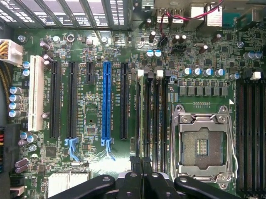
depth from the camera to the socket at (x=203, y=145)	8 inches
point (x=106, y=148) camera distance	7 inches
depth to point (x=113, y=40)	8 inches
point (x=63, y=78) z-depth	8 inches
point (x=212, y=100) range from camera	8 inches
